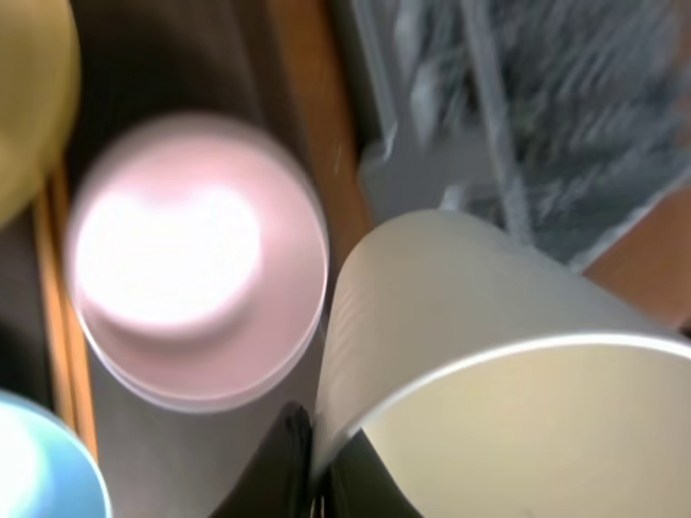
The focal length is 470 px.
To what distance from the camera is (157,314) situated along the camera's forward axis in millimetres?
224

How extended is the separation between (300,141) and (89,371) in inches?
6.73

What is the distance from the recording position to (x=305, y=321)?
23.1 centimetres

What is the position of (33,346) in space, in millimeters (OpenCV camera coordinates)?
(-133, 37, 188)

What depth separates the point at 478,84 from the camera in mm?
248

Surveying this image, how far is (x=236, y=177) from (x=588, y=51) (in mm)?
433

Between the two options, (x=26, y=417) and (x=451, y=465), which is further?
(x=26, y=417)

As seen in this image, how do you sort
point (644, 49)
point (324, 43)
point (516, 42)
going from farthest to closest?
point (644, 49)
point (516, 42)
point (324, 43)

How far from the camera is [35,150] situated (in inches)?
6.89

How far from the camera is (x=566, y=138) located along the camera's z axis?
47.3 centimetres

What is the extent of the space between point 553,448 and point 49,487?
0.638 ft

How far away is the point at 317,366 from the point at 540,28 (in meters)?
0.385

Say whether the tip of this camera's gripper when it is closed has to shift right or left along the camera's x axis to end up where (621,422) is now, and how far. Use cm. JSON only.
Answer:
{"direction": "right", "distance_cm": 6.7}

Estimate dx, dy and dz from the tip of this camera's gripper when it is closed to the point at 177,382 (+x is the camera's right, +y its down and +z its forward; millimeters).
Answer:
(-64, 19, 102)

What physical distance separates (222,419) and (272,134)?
0.534 feet

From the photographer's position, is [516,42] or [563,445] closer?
[563,445]

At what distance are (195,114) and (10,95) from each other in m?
0.083

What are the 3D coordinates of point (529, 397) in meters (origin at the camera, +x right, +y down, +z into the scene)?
(0.046, 0.035, 0.122)

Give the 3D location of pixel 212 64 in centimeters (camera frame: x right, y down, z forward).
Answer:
(-7.1, -10.4, 24.4)

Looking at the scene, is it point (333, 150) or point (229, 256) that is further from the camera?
point (333, 150)

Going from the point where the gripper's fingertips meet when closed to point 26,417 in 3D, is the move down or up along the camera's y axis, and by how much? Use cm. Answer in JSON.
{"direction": "down", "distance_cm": 2.1}

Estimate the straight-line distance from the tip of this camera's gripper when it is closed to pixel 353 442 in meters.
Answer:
0.025

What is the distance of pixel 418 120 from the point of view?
0.280 m

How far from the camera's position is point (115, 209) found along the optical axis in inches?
7.85

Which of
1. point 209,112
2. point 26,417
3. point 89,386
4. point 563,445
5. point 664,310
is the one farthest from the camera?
point 664,310

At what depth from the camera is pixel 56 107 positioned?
0.589ft

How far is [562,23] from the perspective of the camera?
468mm
